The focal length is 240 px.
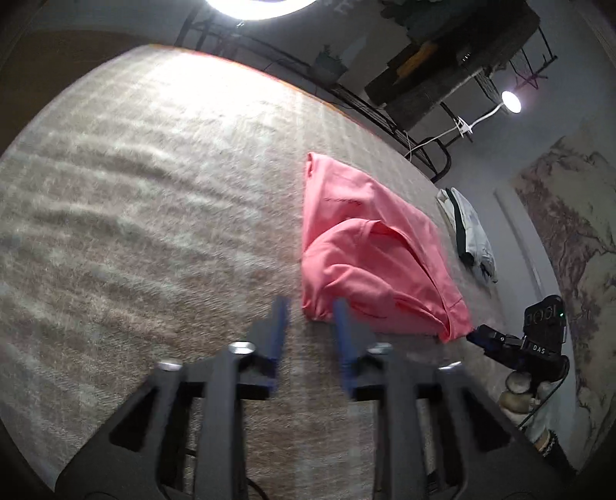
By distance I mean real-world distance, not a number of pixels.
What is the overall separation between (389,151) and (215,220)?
479 millimetres

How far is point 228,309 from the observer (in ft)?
0.493

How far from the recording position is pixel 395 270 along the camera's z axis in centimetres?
22.4

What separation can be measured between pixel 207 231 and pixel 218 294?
0.162 feet

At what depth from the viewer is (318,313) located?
0.552 ft

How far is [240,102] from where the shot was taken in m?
0.275

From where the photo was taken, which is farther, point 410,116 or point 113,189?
point 410,116

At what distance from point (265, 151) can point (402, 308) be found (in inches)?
8.38

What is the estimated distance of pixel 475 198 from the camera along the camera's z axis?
1.285 metres

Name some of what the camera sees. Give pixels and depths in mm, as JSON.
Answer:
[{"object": "pink shirt", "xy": [366, 250], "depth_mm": 210}, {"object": "beige checked carpet", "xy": [135, 231], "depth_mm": 138}]

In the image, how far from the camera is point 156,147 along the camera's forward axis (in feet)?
0.593

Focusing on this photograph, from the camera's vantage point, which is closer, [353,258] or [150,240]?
[150,240]

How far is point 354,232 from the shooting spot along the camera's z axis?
0.664 feet

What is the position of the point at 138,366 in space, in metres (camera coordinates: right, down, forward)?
(-0.102, 0.072, 0.100)

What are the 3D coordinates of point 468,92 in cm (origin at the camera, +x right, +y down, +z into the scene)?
(109.9, -105.9, 110.9)

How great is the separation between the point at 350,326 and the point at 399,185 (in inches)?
15.70

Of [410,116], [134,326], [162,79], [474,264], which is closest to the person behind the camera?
[134,326]

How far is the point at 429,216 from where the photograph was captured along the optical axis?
1.507 ft
